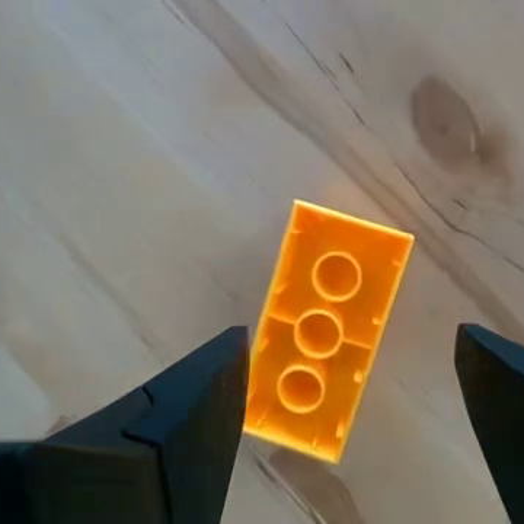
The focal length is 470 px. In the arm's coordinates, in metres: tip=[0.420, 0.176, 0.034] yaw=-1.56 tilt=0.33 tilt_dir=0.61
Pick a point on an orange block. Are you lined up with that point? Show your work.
Orange block: at (323, 334)
Spot straight below the gripper: (361, 331)
Gap right in the picture ≈ -0.009 m
Gap up in the picture ≈ -0.001 m
Picture right, in the arm's axes = (cos(yaw), sin(yaw)) = (cos(-1.56), sin(-1.56)) = (0.011, -1.000)
Picture up, in the arm's axes = (-sin(yaw), cos(yaw)) = (1.000, 0.011)
Move = gap right * picture right + gap up * picture up = -0.009 * (0.011, -1.000) + (-0.001) * (1.000, 0.011) = (-0.001, 0.009) m
New position = tip + move = (0.420, 0.176) + (-0.001, 0.009) = (0.419, 0.185) m
Length of the move = sqrt((-0.001)^2 + 0.009^2) = 0.009 m
Lined up (within 0.02 m)? 0.009 < 0.02, so yes
